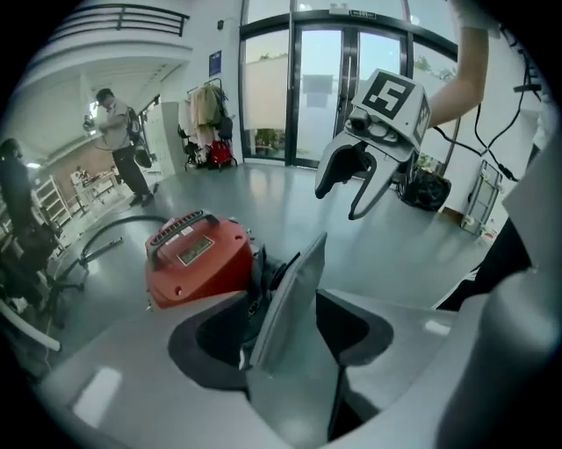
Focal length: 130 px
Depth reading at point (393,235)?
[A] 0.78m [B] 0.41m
[A]
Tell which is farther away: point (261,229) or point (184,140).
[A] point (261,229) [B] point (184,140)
[B]
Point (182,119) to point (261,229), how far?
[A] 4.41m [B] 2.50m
[B]
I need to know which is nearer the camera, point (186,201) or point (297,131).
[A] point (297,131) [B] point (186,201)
[B]
